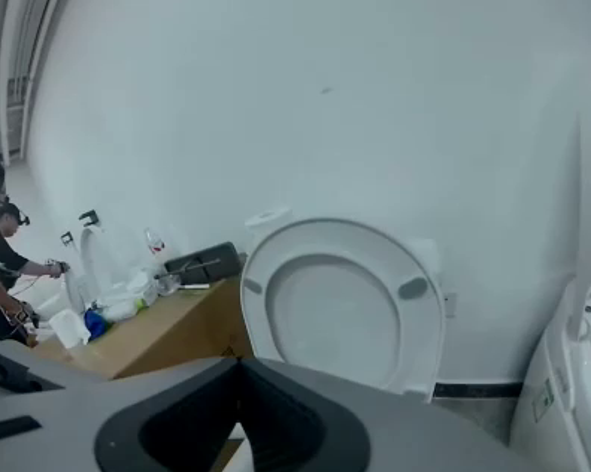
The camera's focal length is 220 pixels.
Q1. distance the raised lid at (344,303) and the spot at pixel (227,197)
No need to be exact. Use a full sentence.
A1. Going straight from the raised lid at (344,303) to the spot at pixel (227,197) covers 538 mm.

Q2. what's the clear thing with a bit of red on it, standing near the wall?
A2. it looks like a clear plastic bottle with a red label.

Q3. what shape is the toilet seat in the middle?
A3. a rounded oval ring

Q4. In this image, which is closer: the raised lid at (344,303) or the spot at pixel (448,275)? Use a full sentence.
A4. Between the spot at pixel (448,275) and the raised lid at (344,303), the nearer to the camera turns out to be the raised lid at (344,303).

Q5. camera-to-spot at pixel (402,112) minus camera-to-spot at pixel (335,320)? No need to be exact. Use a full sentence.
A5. The spot at pixel (402,112) is farther from the camera than the spot at pixel (335,320) by 93 mm.

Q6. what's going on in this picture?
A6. a gripper camera looks at a white toilet with its seat up against a plain wall, with a cluttered cardboard-brown surface and someone working off to the left.

